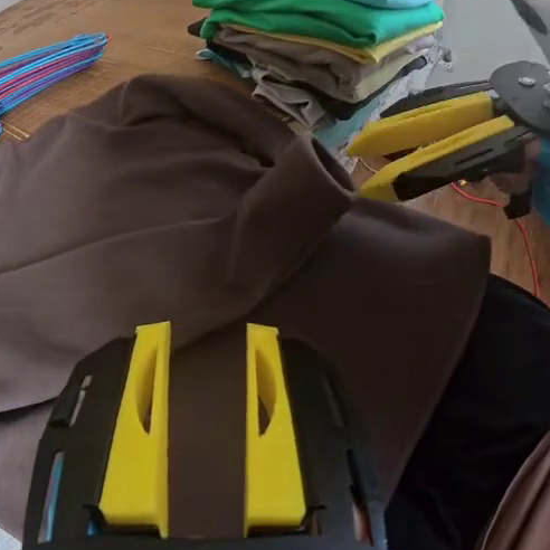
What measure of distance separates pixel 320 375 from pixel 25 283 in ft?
0.995

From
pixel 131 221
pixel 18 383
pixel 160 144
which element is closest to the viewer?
pixel 18 383

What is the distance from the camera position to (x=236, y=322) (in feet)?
0.861

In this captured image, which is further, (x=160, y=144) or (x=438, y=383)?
(x=160, y=144)

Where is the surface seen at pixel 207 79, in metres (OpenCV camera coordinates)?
(-0.080, -0.270, 0.387)

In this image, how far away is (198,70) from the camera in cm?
52.7

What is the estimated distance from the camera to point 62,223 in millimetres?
288

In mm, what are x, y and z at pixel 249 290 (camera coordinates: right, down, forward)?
(-21, 12, 269)

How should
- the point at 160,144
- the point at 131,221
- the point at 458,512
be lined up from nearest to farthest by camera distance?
the point at 458,512, the point at 131,221, the point at 160,144

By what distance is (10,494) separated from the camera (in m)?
0.171

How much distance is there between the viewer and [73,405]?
70 millimetres

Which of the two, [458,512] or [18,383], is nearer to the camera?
[458,512]

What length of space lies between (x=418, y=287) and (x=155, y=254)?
0.238 meters

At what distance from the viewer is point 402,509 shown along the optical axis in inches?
7.33

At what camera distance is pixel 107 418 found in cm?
6.9

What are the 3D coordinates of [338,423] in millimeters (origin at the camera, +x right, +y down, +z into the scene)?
(19, 39, 80)

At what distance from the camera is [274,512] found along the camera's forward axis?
0.055 meters

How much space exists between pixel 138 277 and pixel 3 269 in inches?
6.49

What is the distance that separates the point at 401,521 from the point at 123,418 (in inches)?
8.77

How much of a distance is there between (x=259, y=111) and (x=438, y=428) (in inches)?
15.90

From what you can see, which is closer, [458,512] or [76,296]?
[458,512]

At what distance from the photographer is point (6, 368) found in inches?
8.29

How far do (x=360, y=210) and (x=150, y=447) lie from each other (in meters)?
0.297
